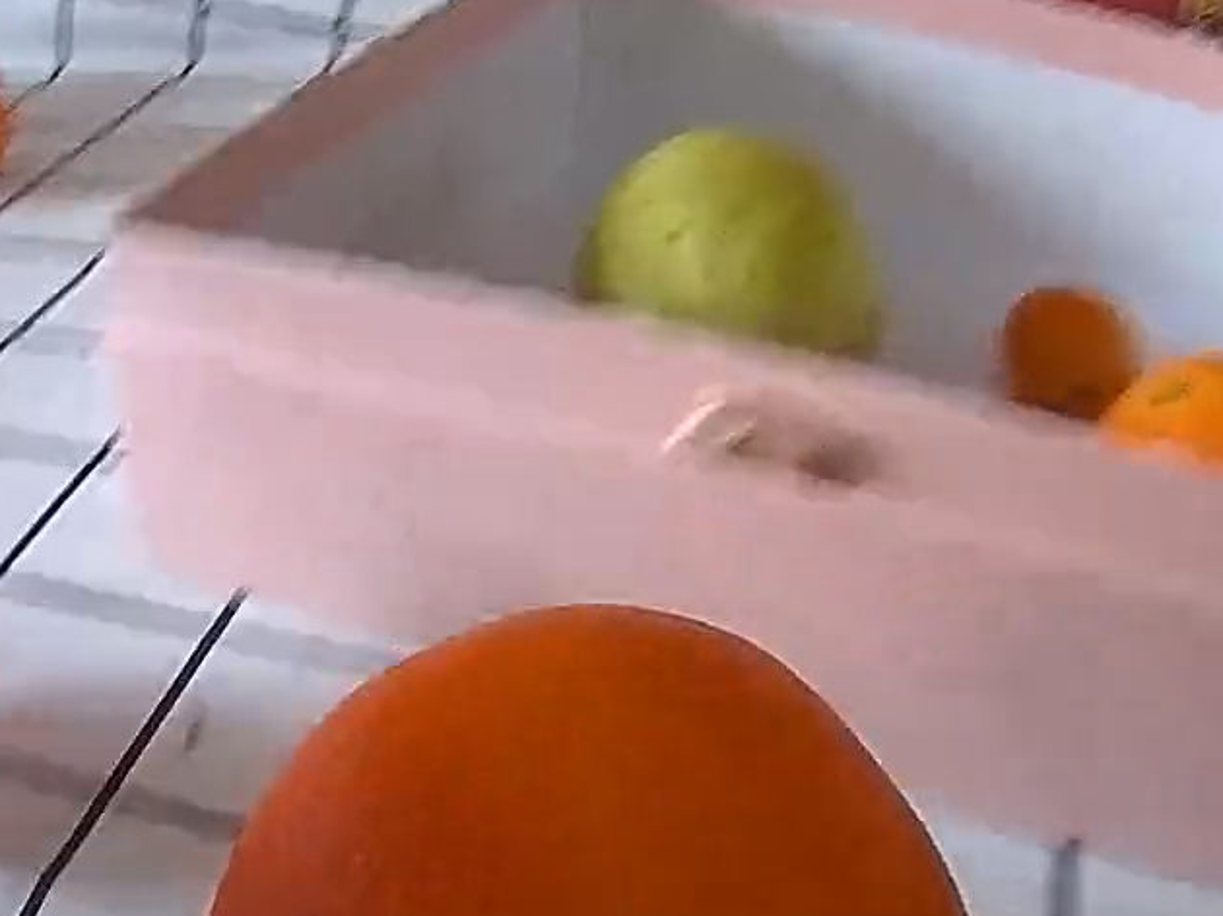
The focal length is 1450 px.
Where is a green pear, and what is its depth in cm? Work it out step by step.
Position in the image: (728, 239)
Endpoints: (601, 204), (874, 264)
Apparent span = √((874 − 601)² + (264 − 204)²) = 280 px
True span ≈ 5.0 cm
Depth = focal length × true span / apparent span = 1450 × 5.0 / 280 = 25.9 cm
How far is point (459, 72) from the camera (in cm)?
30.3
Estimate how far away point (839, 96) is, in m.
0.34
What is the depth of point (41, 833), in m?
0.21
